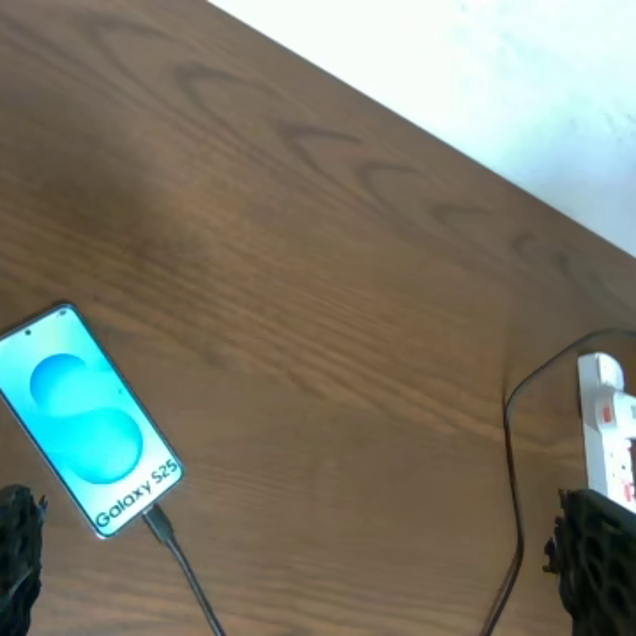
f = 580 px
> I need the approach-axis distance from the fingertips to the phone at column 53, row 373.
about 24.9 cm
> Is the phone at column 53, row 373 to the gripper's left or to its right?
left
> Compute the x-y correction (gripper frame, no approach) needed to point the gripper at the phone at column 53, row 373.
left: 15.8 cm, then down: 12.5 cm
